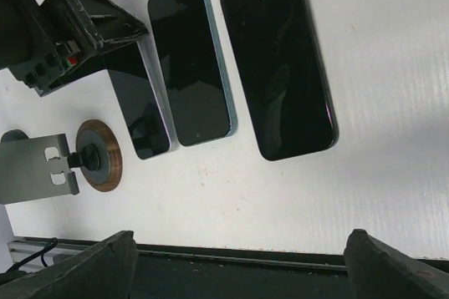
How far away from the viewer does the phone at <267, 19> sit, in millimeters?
roughly 280 mm
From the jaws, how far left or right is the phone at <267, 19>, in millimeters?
right by 19 mm
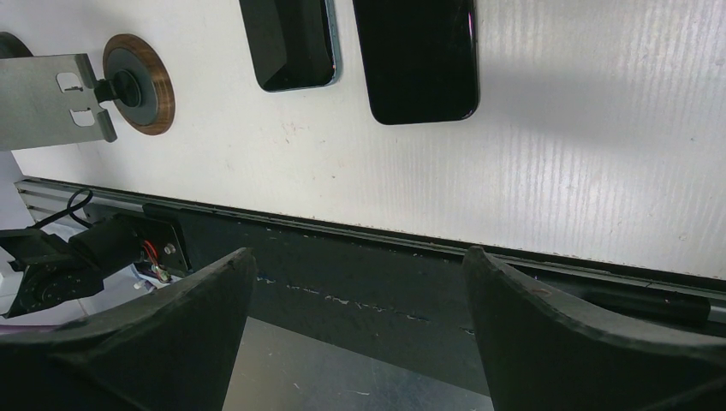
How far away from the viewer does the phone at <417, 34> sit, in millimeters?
roughly 217 mm
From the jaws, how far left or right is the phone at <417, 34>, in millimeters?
right by 33 mm
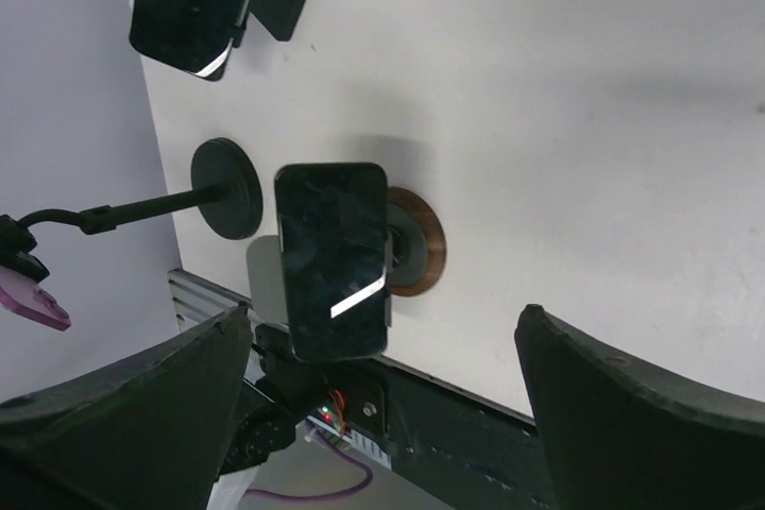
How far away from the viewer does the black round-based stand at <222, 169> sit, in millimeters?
roughly 478 mm
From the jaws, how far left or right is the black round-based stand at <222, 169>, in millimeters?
left by 174 mm
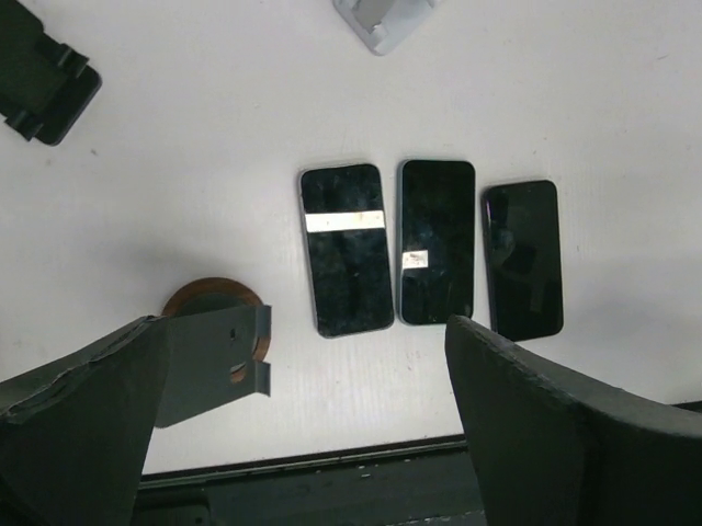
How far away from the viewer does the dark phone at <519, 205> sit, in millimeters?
roughly 433 mm
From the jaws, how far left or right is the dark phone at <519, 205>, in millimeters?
right by 190 mm
